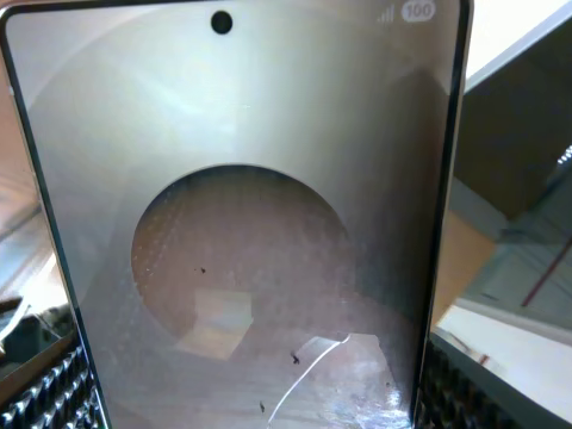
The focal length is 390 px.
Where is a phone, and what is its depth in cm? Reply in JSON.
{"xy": [238, 120], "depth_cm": 7.7}
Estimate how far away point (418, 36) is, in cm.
7.0
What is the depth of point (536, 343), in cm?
160.3
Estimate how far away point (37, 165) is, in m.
0.08
